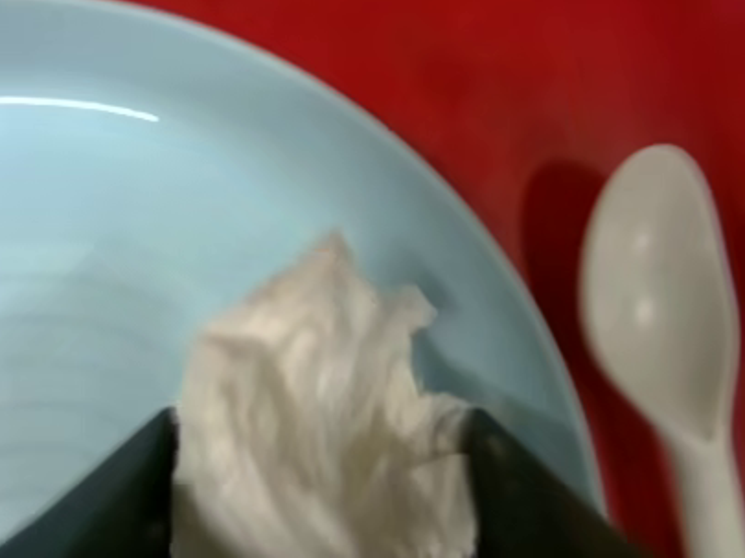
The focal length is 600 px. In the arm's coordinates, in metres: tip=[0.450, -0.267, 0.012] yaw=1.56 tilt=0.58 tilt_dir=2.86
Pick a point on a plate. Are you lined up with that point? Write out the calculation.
Plate: at (45, 168)
Going straight down, the gripper lands at: (325, 439)
Offset right in the picture ≈ -0.046 m
Offset up in the picture ≈ 0.043 m
Picture right, in the arm's axes = (cos(yaw), sin(yaw)) = (cos(1.56), sin(1.56)) = (0.011, 1.000)
Picture up, in the arm's axes = (-sin(yaw), cos(yaw)) = (-1.000, 0.011)
Move = offset right * picture right + offset up * picture up = -0.046 * (0.011, 1.000) + 0.043 * (-1.000, 0.011) = (-0.044, -0.046) m
Target = tip + move = (0.450, -0.267) + (-0.044, -0.046) = (0.406, -0.313) m
Distance to move = sqrt((-0.044)^2 + (-0.046)^2) = 0.064 m
Lined up (within 0.02 m)? 0.064 >= 0.02, so no
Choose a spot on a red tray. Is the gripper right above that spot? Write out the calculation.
Red tray: at (556, 32)
Going straight down, the gripper lands at: (325, 439)
Offset right in the picture ≈ 0.051 m
Offset up in the picture ≈ 0.079 m
Picture right, in the arm's axes = (cos(yaw), sin(yaw)) = (cos(1.56), sin(1.56)) = (0.011, 1.000)
Picture up, in the arm's axes = (-sin(yaw), cos(yaw)) = (-1.000, 0.011)
Move = offset right * picture right + offset up * picture up = 0.051 * (0.011, 1.000) + 0.079 * (-1.000, 0.011) = (-0.078, 0.052) m
Target = tip + move = (0.450, -0.267) + (-0.078, 0.052) = (0.372, -0.215) m
Distance to move = sqrt((-0.078)^2 + 0.052^2) = 0.094 m
Lined up (within 0.02 m)? 0.094 >= 0.02, so no
